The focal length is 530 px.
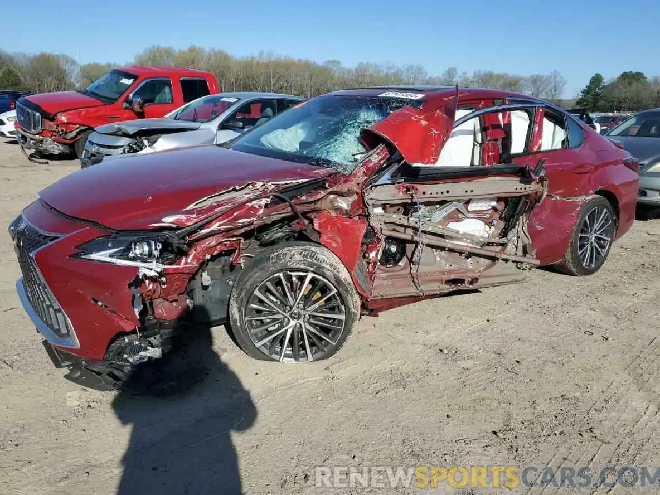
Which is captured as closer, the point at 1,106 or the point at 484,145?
the point at 484,145

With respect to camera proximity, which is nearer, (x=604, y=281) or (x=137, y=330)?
(x=137, y=330)

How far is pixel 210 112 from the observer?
8829 mm

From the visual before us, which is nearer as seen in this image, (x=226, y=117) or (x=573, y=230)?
(x=573, y=230)

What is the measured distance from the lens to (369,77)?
4076 centimetres

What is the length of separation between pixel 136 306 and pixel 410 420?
5.40 ft

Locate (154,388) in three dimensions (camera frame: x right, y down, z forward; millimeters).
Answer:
(-1051, 847, 3193)

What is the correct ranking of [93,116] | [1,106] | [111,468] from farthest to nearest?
1. [1,106]
2. [93,116]
3. [111,468]

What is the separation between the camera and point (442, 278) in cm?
405

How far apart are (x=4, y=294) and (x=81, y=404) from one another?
1.95m

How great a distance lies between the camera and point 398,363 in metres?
3.59

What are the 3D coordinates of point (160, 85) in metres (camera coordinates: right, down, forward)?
(-3.66, -3.51, 11.40)

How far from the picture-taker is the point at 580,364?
3.64 meters

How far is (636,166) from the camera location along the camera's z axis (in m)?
5.62

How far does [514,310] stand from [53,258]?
138 inches

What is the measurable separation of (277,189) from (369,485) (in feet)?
5.75

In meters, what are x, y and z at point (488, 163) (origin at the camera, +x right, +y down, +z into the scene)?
(1.30, -0.70, 4.39)

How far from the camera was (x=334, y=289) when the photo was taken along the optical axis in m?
3.40

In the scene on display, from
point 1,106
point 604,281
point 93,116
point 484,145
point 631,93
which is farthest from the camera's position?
point 631,93

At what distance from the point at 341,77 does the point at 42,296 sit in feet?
139

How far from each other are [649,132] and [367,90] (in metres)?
6.29

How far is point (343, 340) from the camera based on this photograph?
3.51 m

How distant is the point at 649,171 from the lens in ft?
24.8
